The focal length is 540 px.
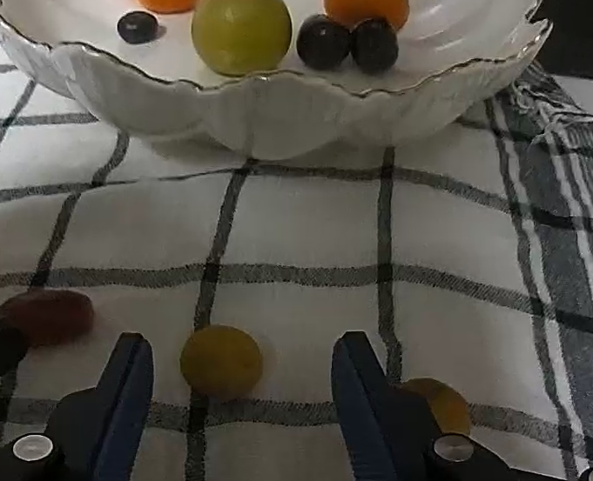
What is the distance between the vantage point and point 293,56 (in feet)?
0.877

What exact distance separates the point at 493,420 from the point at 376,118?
105 millimetres

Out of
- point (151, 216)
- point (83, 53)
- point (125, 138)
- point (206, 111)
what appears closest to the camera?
point (83, 53)

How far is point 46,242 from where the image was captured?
0.184 meters

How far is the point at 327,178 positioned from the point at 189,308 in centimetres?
8.2

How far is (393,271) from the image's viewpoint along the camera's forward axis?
0.192 meters

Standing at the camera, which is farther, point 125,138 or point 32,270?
point 125,138

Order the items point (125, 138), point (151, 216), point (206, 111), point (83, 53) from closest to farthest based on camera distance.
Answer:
point (83, 53) < point (206, 111) < point (151, 216) < point (125, 138)

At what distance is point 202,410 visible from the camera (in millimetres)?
151

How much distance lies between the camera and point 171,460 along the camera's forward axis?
14.0 centimetres

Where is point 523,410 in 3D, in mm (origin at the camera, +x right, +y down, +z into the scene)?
(75, 56, 158)

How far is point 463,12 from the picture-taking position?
0.270 m

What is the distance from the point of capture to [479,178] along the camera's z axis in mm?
231

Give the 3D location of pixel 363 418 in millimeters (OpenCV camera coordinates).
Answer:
(13, 34, 99)

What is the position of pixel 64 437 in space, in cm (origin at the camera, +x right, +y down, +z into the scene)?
(-3.8, 3.4, 8.1)

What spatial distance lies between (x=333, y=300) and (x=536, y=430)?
82 millimetres

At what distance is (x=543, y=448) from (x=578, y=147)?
0.168 metres

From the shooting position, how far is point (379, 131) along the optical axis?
186 mm

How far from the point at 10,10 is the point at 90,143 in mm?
74

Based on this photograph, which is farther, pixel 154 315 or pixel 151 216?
pixel 151 216

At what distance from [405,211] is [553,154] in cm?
9.9

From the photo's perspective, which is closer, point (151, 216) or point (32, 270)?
point (32, 270)

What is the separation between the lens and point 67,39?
0.811ft
